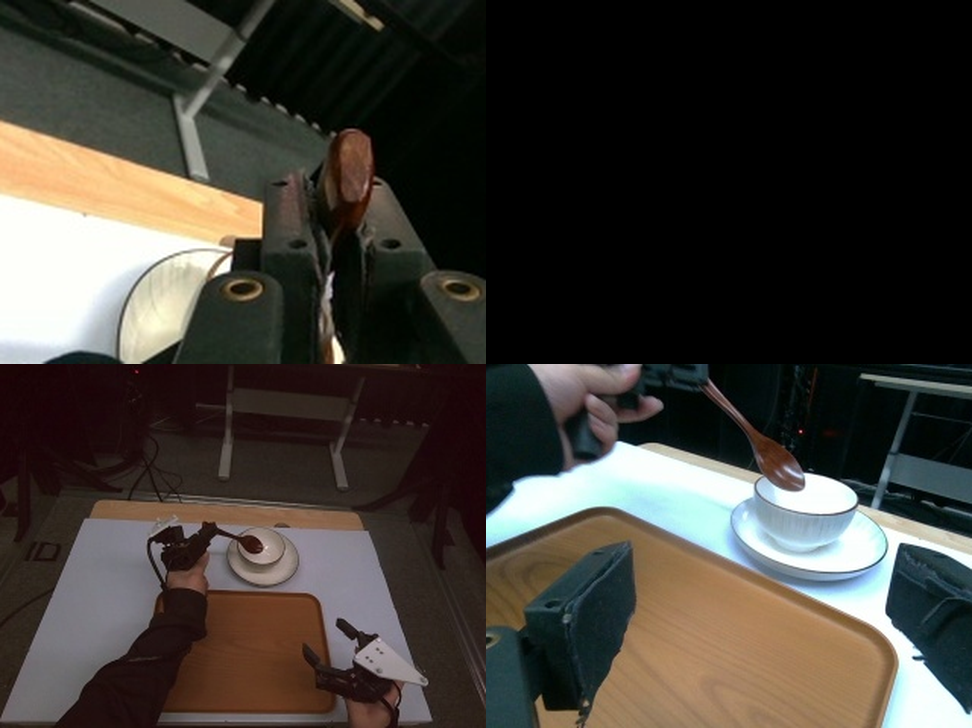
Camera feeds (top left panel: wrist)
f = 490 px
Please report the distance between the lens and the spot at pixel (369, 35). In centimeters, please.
234.6 centimeters
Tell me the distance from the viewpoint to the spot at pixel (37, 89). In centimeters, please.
150.6 centimeters
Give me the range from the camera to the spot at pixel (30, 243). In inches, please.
11.2 inches
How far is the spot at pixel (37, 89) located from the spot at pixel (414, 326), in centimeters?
159.8 centimeters
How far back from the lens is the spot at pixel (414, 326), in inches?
2.8 inches
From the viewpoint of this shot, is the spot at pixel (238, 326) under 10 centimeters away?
yep
